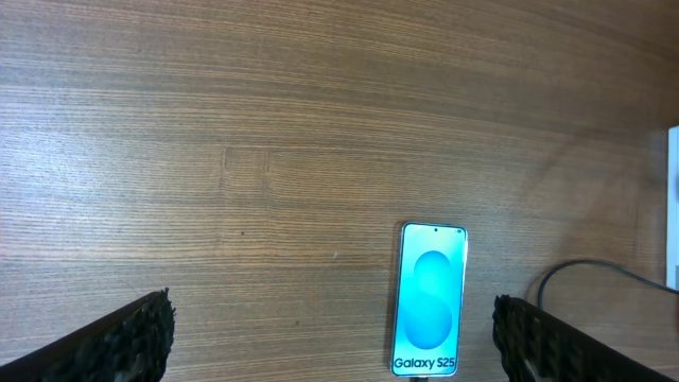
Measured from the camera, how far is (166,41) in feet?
0.955

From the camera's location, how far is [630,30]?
42.9cm

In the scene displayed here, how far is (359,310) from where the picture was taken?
0.323 m

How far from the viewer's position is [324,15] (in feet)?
1.074

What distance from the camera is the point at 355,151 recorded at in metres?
0.329

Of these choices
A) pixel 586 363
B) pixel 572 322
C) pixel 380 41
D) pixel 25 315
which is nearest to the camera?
pixel 586 363

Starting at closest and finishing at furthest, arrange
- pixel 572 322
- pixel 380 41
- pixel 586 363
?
pixel 586 363
pixel 380 41
pixel 572 322

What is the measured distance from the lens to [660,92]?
43.7 cm

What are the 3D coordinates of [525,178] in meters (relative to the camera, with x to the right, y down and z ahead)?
(0.205, -0.015, 0.377)

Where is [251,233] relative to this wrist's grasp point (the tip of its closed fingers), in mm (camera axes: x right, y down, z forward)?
(-76, 3, 207)

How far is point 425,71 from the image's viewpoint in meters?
0.352

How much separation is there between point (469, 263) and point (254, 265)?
0.216 m

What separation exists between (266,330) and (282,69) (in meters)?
0.235

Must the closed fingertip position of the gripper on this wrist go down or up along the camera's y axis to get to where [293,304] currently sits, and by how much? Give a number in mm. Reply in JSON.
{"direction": "down", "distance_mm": 66}

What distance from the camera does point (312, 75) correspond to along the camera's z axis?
32.2 centimetres

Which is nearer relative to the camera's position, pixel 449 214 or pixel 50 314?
pixel 50 314

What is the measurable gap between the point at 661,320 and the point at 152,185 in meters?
0.591

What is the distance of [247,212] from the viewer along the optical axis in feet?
0.990

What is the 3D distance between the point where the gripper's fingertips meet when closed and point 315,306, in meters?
0.229

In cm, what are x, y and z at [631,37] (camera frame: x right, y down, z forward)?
(36.7, -19.5, 42.9)

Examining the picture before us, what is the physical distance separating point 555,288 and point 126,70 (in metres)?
0.477

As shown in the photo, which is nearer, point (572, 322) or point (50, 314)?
point (50, 314)

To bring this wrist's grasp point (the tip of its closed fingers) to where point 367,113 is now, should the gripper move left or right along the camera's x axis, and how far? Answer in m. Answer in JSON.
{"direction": "right", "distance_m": 0.027}

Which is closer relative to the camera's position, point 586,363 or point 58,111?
point 586,363

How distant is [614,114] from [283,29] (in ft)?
1.326

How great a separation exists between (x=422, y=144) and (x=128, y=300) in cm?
29.7

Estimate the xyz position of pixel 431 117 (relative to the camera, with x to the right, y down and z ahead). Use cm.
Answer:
(9.3, -7.7, 35.2)
